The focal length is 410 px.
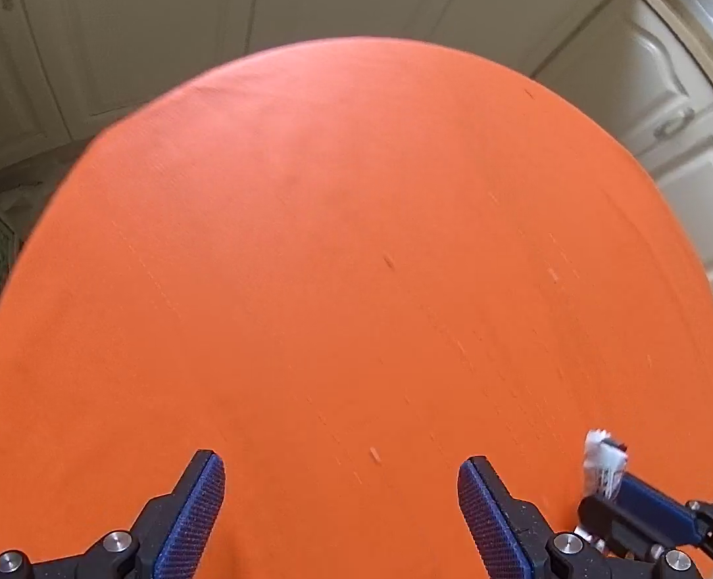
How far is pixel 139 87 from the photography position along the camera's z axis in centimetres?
76.9

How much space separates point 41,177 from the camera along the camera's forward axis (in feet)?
2.682

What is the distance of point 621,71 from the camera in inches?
35.18

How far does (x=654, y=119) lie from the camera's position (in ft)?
2.804

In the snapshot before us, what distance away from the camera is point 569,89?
1.101 m

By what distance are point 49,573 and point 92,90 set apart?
96.6 cm

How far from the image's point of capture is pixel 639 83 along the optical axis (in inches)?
33.70

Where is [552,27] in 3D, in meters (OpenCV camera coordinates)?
(0.549, -0.768, 0.914)

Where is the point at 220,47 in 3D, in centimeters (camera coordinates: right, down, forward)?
(-28.2, -53.6, 75.9)

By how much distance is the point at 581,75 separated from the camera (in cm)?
103.4

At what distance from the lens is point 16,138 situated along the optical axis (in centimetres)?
68.6

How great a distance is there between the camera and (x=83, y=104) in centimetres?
72.4

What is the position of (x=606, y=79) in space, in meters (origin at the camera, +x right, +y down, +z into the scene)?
(0.731, -0.654, 0.957)
